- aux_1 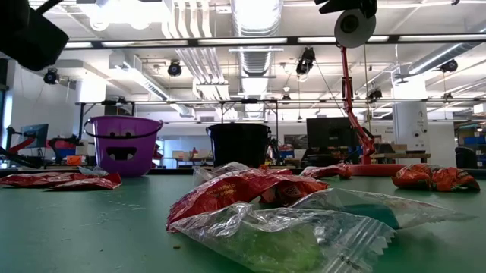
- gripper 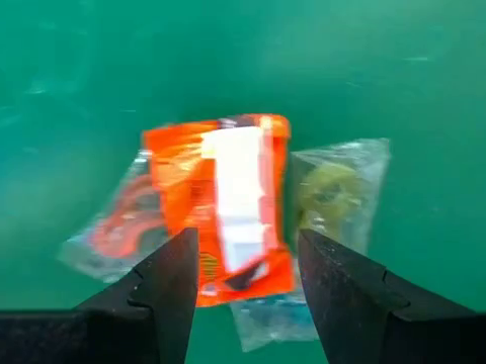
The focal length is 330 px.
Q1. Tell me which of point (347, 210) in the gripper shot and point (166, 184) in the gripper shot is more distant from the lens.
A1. point (347, 210) in the gripper shot

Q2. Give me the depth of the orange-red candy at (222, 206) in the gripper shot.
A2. 118 millimeters

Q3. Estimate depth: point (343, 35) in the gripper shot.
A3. 128 millimeters

